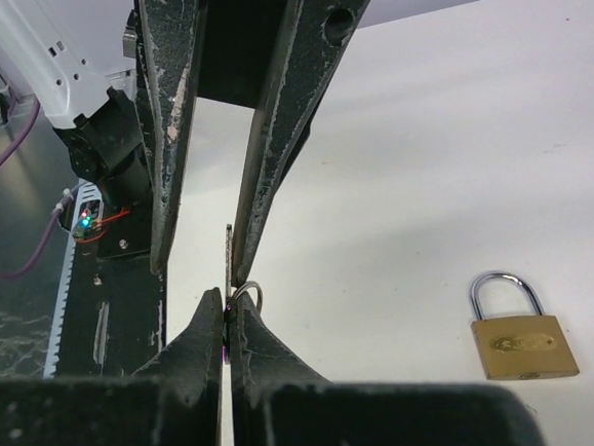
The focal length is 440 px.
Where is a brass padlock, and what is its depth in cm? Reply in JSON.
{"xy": [523, 346], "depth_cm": 36.5}
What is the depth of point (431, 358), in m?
0.39
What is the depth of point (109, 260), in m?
0.53
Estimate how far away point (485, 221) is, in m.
0.46
